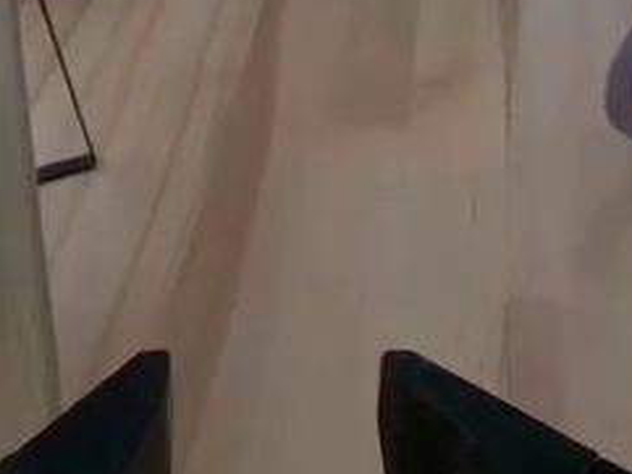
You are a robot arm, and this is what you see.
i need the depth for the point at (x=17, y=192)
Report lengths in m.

0.200 metres

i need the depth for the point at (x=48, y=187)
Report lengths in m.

0.416 metres

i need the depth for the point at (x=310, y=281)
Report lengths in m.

0.365 metres

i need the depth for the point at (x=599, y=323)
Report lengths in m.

0.343 metres

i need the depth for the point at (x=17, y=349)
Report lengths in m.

0.168 metres

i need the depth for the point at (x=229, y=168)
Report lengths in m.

0.416 metres

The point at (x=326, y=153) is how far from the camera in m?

0.419 metres

